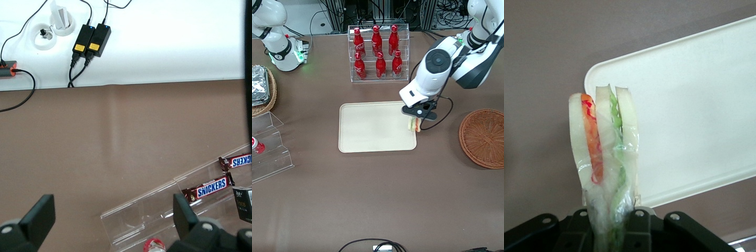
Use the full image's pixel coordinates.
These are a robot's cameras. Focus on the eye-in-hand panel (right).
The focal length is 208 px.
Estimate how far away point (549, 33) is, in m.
0.312
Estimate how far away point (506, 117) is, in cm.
33.6
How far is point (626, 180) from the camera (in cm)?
13.2
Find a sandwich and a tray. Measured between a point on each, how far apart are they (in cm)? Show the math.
Sandwich: at (604, 161), depth: about 13.7 cm
Tray: at (713, 96), depth: about 34.5 cm
Gap across the image: about 17.5 cm
Depth gap = 34.5 - 13.7 = 20.8 cm
Straight-line distance = sqrt(gap across the image^2 + depth gap^2) = sqrt(17.5^2 + 20.8^2) = 27.2 cm
